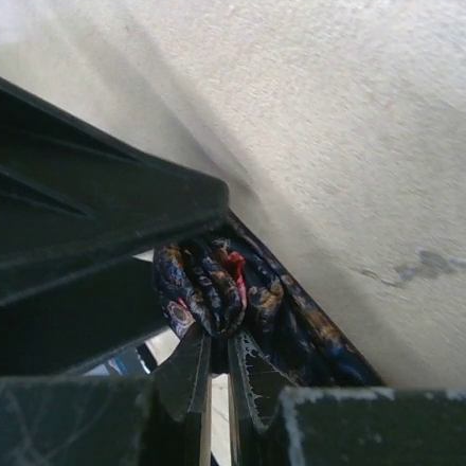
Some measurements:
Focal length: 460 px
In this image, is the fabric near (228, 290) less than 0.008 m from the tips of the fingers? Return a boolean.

false

